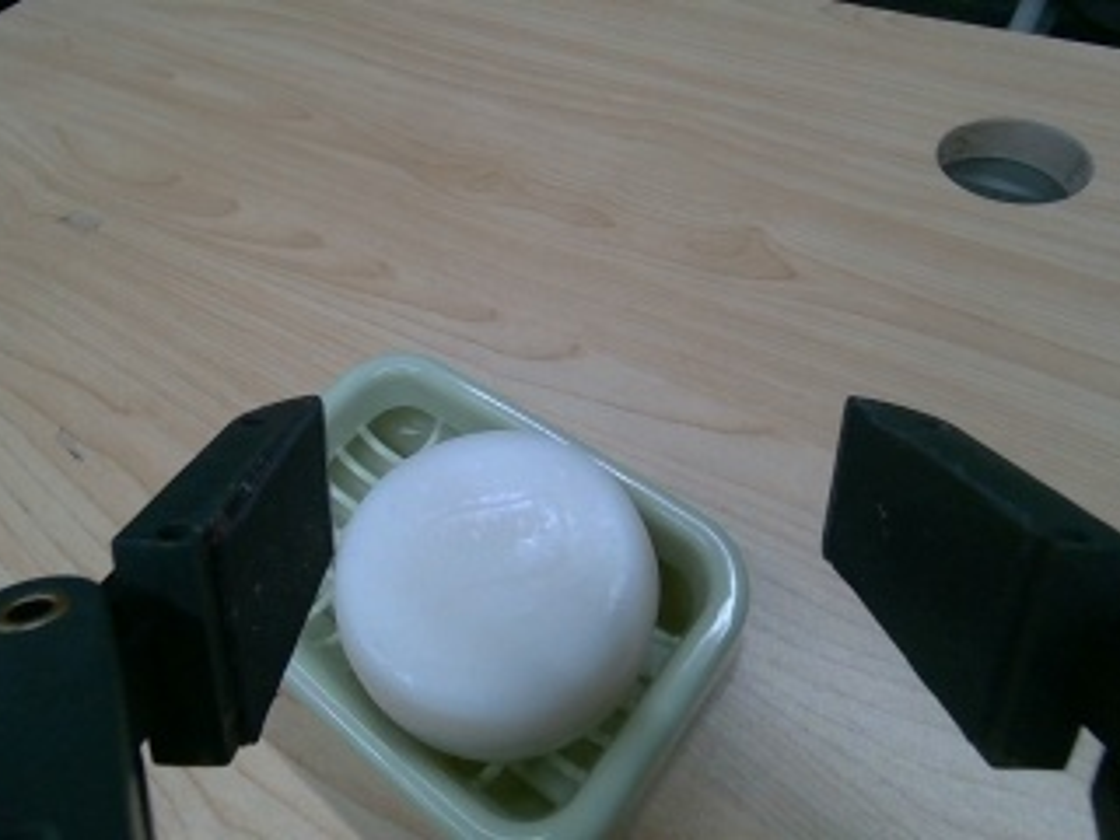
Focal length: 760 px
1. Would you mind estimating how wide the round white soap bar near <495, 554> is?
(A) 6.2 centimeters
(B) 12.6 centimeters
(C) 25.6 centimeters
A
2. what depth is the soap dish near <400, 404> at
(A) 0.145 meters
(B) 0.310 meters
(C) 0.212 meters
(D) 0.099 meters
C
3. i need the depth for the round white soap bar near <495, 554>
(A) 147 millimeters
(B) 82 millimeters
A
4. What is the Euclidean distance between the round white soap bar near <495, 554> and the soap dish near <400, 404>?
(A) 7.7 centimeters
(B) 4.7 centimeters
A
